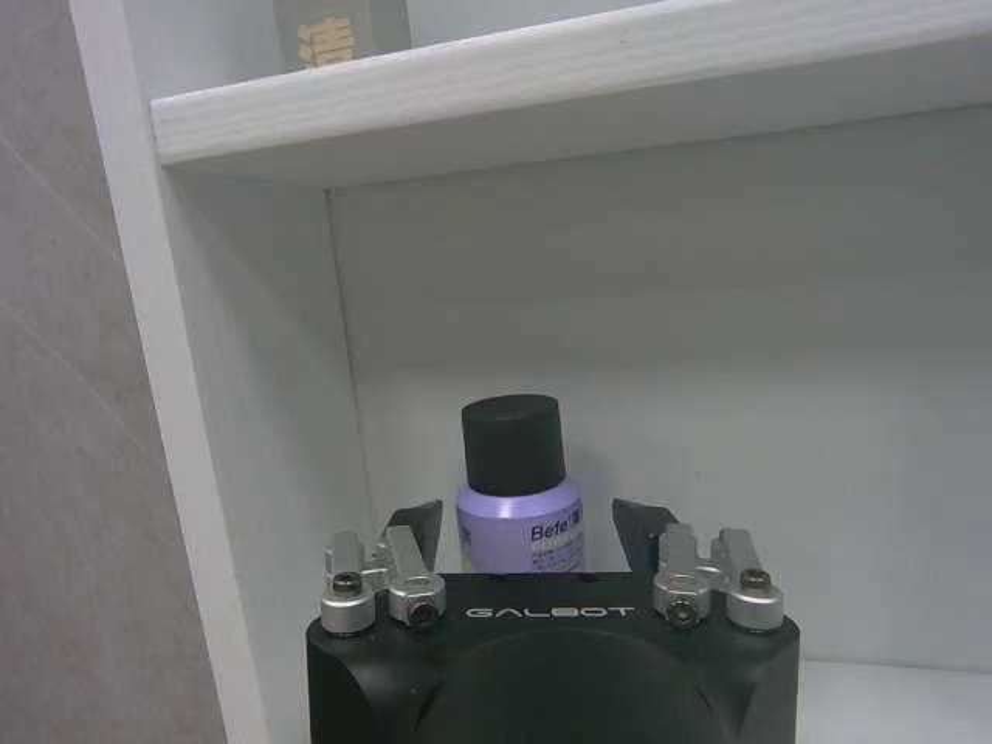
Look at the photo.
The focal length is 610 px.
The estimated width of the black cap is 3.1 cm.
